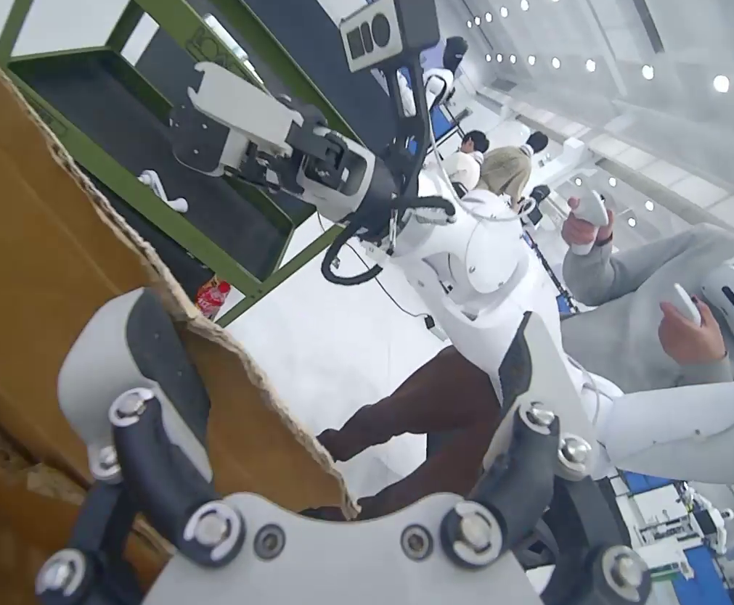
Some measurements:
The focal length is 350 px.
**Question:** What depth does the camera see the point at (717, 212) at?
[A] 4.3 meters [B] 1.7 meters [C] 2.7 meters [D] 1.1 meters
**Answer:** [A]

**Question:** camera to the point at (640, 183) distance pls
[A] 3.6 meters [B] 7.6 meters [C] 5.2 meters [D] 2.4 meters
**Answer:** [C]

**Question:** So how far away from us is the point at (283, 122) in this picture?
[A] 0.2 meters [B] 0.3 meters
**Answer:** [A]

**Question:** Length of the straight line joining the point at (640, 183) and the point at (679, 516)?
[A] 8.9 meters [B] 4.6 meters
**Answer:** [B]

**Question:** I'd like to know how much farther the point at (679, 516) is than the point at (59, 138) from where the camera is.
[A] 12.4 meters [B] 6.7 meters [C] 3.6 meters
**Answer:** [C]

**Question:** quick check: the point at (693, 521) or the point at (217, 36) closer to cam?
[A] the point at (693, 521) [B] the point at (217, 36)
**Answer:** [B]

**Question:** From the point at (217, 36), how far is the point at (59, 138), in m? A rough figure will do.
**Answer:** 0.4 meters

